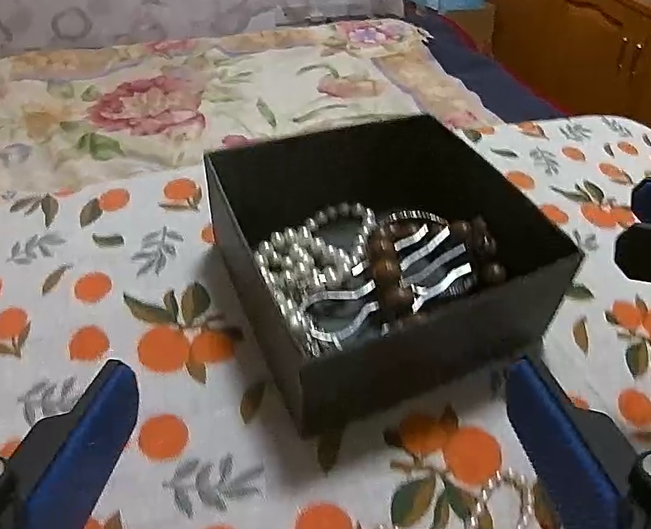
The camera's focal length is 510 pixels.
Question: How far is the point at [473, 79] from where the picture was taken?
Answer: About 111.9 centimetres from the camera.

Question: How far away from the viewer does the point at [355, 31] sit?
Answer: The camera is 131.7 centimetres from the point at [355, 31].

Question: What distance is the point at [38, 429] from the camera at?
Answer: 8.3 centimetres, roughly.

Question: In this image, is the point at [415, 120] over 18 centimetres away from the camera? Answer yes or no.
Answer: yes

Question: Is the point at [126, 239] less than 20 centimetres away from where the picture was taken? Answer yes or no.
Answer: no

